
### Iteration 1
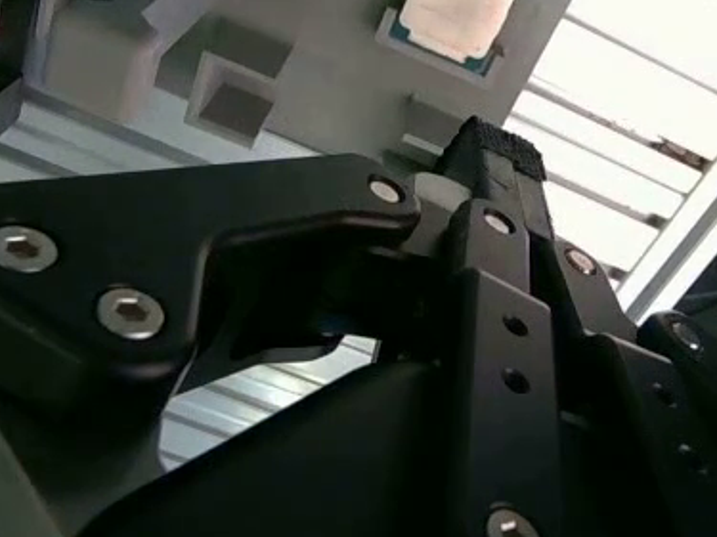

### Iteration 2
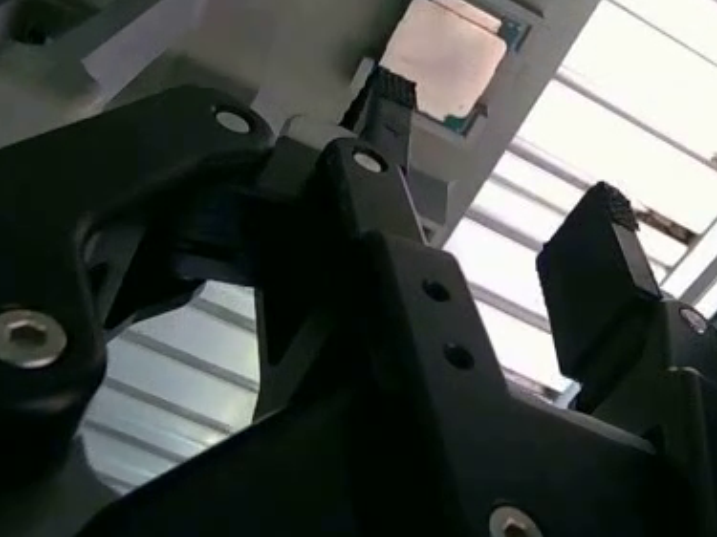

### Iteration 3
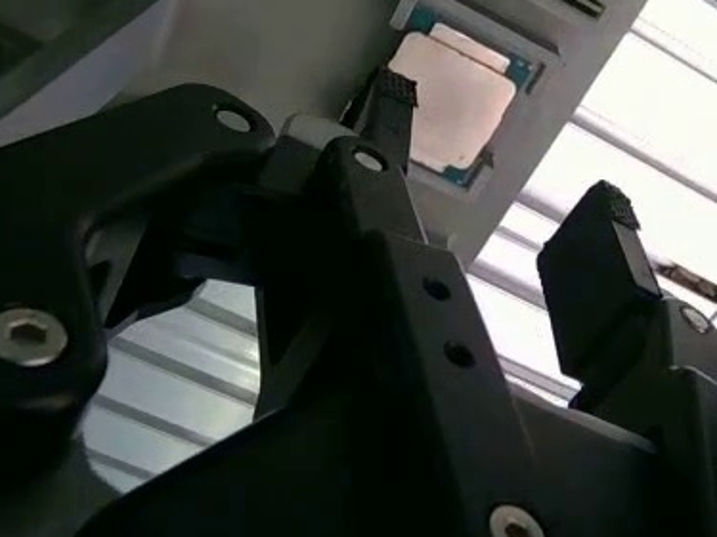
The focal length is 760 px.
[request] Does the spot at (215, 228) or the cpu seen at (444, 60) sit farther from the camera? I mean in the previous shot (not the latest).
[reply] the cpu seen at (444, 60)
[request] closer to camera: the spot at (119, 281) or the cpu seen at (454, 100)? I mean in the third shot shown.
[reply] the spot at (119, 281)

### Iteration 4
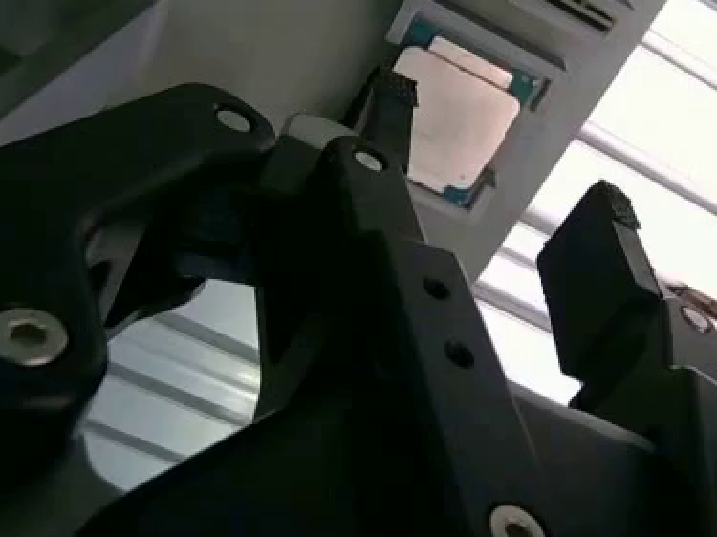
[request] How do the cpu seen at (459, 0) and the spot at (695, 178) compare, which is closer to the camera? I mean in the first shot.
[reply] the cpu seen at (459, 0)
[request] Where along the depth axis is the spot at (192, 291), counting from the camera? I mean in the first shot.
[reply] about 8.1 cm
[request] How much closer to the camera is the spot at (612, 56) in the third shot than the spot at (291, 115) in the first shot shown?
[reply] 11.9 cm
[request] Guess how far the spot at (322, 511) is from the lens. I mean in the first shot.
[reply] about 7.1 cm
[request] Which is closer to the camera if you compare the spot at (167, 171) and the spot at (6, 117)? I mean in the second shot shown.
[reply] the spot at (167, 171)
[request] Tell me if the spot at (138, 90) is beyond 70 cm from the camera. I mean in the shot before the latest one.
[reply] no
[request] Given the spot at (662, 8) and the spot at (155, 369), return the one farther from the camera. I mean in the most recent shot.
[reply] the spot at (155, 369)
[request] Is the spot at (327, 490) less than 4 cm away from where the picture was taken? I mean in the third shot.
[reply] no
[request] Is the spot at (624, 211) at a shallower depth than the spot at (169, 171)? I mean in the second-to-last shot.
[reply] no
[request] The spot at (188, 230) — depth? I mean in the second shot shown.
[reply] about 10.7 cm
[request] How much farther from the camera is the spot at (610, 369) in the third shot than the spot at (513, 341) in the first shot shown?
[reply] 3.3 cm
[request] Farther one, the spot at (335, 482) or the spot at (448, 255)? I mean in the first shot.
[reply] the spot at (448, 255)
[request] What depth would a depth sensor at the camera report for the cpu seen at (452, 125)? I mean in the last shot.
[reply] about 24.4 cm
